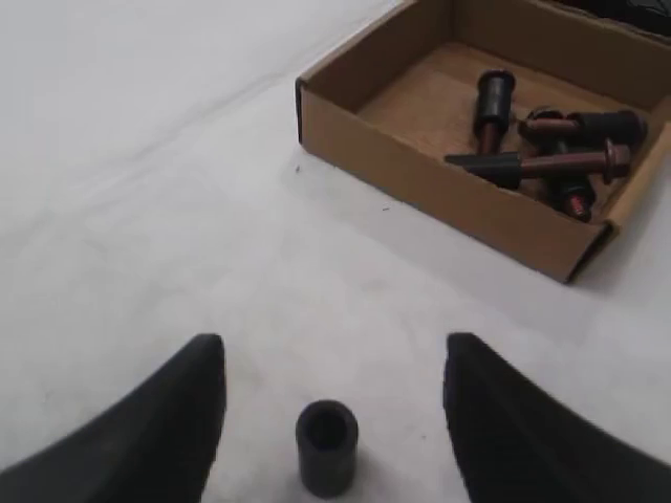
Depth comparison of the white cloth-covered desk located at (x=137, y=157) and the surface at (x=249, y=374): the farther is the white cloth-covered desk located at (x=137, y=157).
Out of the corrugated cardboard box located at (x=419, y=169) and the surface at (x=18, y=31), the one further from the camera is the surface at (x=18, y=31).
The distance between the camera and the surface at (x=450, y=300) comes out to 21.0 cm.
